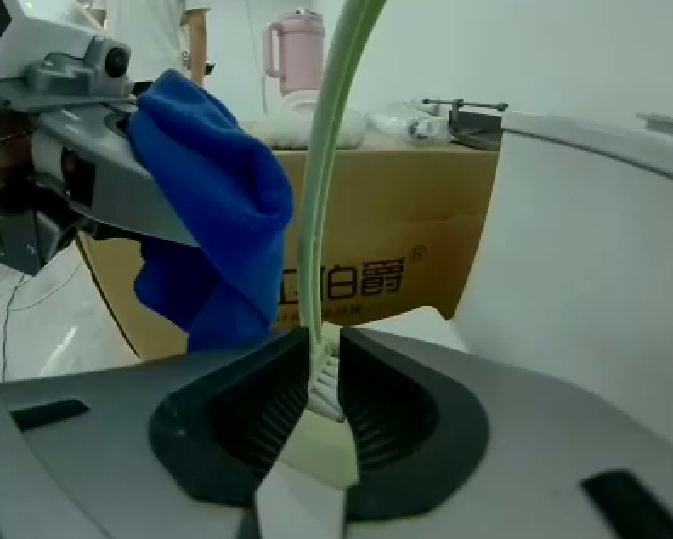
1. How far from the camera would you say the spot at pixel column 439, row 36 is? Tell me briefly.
The distance between the lens and the spot at pixel column 439, row 36 is 54.3 centimeters.
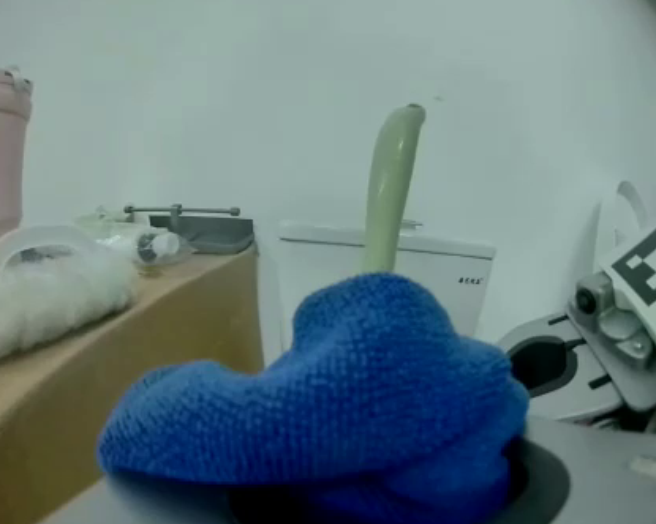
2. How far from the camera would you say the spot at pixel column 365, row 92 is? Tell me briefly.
The distance between the lens and the spot at pixel column 365, row 92 is 49.1 centimeters.
